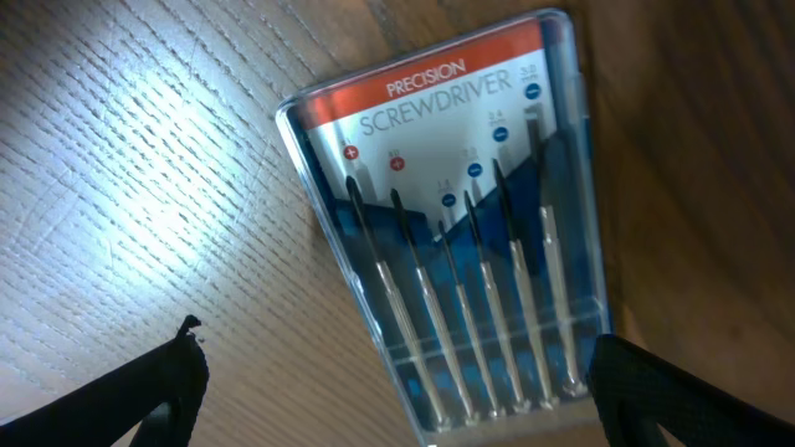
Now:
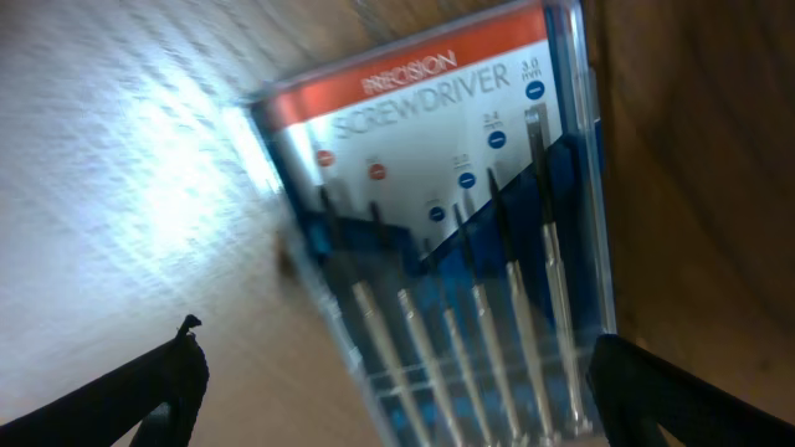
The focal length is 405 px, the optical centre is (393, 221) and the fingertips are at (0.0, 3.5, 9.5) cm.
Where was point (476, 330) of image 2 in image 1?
[483, 303]
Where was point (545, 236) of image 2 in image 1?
[543, 217]
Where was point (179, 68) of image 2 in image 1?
[224, 75]
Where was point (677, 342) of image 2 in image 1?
[659, 310]
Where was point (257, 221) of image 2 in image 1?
[290, 208]
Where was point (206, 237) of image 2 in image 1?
[243, 224]
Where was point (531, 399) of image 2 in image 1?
[531, 364]
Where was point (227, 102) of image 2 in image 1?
[266, 104]
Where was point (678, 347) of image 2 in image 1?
[660, 314]
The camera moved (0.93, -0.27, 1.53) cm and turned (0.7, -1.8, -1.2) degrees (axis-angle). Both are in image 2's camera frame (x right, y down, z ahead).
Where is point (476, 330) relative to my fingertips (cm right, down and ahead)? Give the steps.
Same point in image 1: (483, 303)
Lens distortion: small
Corrected for the turn = (483, 303) rotated by (-0.7, 1.8, 1.2) degrees = (495, 311)
Disparity in x = 495 - 476 = 19 px
Pixels from centre = 495 - 393 = 102 px
Depth = (focal length * move right - pixels from centre * move ahead) / disparity = (405 * 0.93 - 102 * 1.53) / 19 = (376.65 - 156.06) / 19 = 220.59 / 19 = 11.6 cm
Right of the camera = (x - centre x) * depth / focal length = (476 - 393) * 11.6 / 405 = 2.4 cm
Down from the camera = (y - centre y) * depth / focal length = (330 - 221) * 11.6 / 405 = 3.1 cm
From the fingertips = (right, down, depth) - fingertips = (2.4, 3.1, 11.6) - (0.0, 3.5, 9.5) = (2.4, -0.4, 2.1) cm
If I closed now, would that point be between the fingertips? no
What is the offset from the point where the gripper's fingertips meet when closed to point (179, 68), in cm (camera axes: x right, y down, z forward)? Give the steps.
Same point in image 1: (224, 75)
Lens distortion: small
Corrected for the turn = (224, 75) rotated by (-0.7, 1.8, 1.2) degrees = (242, 79)
Disparity in x = 242 - 179 = 63 px
Pixels from centre = 242 - 393 = -151 px
Depth = (focal length * move right - pixels from centre * move ahead) / disparity = (405 * 0.93 - (-151) * 1.53) / 63 = (376.65 - (-231.03)) / 63 = 607.68 / 63 = 9.6 cm
Right of the camera = (x - centre x) * depth / focal length = (179 - 393) * 9.6 / 405 = -5.1 cm
Down from the camera = (y - centre y) * depth / focal length = (68 - 221) * 9.6 / 405 = -3.6 cm
From the fingertips = (right, down, depth) - fingertips = (-5.1, -3.6, 9.6) - (0.0, 3.5, 9.5) = (-5.1, -7.1, 0.1) cm
If I closed now, would that point be between the fingertips? no
